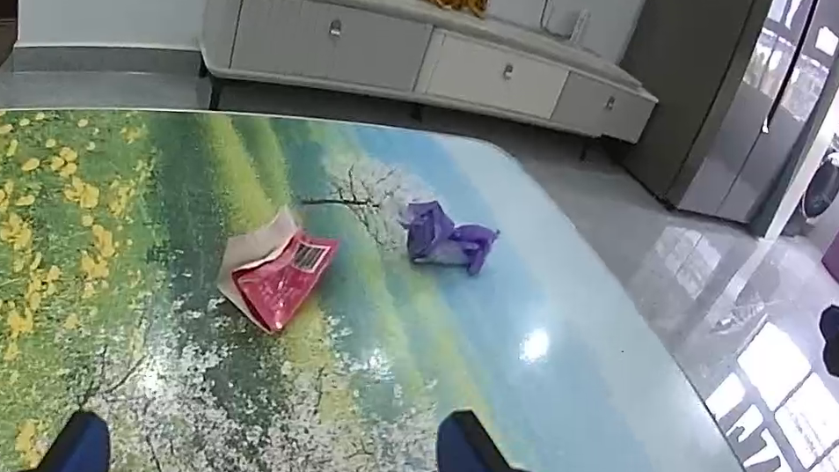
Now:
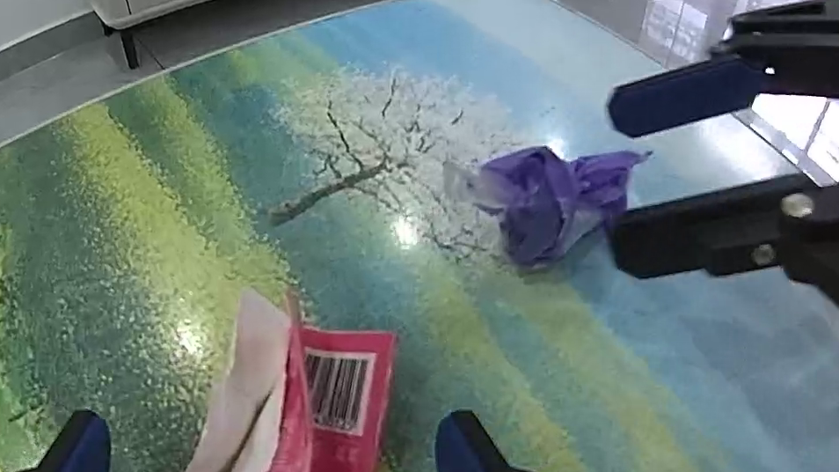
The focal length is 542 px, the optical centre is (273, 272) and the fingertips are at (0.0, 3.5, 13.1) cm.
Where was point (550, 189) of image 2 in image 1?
[432, 220]
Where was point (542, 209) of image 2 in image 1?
[424, 227]
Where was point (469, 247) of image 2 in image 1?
[390, 247]
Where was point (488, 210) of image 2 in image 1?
[403, 225]
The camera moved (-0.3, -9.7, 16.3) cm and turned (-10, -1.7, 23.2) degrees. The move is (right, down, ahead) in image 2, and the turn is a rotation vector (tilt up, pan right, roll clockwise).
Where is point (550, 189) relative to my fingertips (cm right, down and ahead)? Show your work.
Match in image 1: (432, 220)
Lens distortion: too large to triangulate
Estimated depth ≈ 13.7 cm
Right of the camera ≈ 7.8 cm
Down from the camera ≈ -2.3 cm
From the fingertips = (right, down, depth) - fingertips = (7.8, -2.3, 13.7) - (0.0, 3.5, 13.1) = (7.8, -5.8, 0.6) cm
Would closing now pinch that exact spot? no
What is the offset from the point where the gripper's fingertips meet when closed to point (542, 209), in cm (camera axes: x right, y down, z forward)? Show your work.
Match in image 1: (424, 227)
Lens distortion: too large to triangulate
Estimated depth ≈ 13.8 cm
Right of the camera ≈ 7.5 cm
Down from the camera ≈ -1.8 cm
From the fingertips = (right, down, depth) - fingertips = (7.5, -1.8, 13.8) - (0.0, 3.5, 13.1) = (7.5, -5.3, 0.7) cm
Would closing now pinch that exact spot? no
